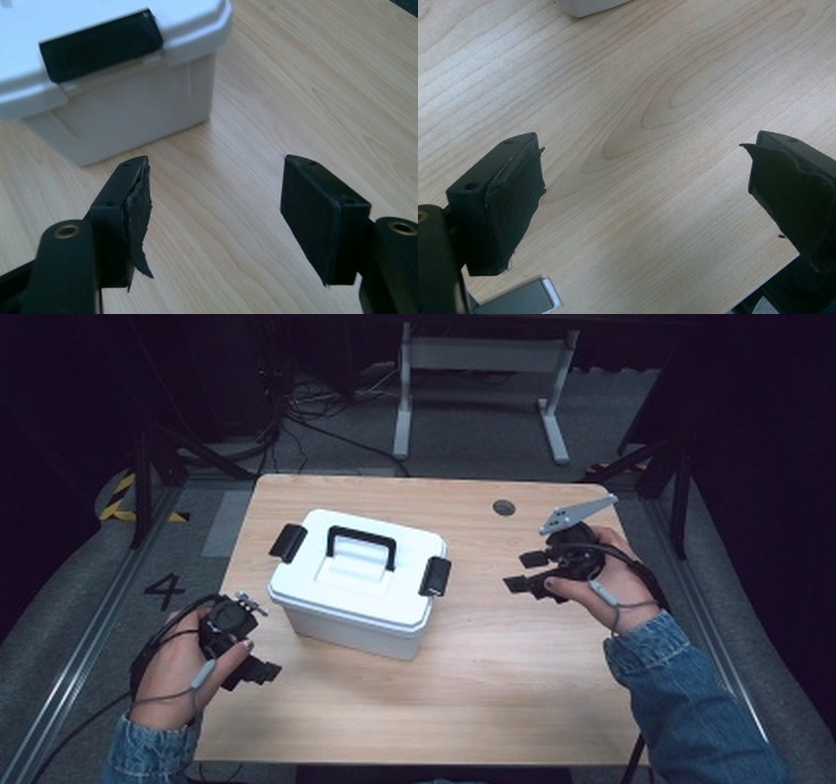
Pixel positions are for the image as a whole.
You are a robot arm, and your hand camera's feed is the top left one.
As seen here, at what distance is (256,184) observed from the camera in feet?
0.924

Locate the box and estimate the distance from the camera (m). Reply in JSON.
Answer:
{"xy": [114, 110], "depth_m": 0.221}

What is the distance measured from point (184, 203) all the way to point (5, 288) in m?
0.216

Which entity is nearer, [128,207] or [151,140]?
[128,207]

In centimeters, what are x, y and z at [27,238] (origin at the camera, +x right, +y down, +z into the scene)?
(-17.2, 7.7, 25.7)

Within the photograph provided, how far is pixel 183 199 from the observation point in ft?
0.902

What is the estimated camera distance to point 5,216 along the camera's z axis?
0.872 ft

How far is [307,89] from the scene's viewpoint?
0.328 meters

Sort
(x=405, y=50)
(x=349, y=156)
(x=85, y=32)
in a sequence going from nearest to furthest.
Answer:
(x=85, y=32) → (x=349, y=156) → (x=405, y=50)

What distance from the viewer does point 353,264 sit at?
0.237 feet

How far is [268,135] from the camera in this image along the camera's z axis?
11.96 inches

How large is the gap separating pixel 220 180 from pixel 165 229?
71 millimetres

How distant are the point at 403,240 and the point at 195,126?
10.09 inches

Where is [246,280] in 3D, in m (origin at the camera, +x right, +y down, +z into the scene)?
(0.032, 0.106, 0.246)

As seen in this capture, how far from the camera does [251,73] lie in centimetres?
33.7

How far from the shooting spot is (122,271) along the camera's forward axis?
7.1 centimetres

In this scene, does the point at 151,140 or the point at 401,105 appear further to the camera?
the point at 401,105
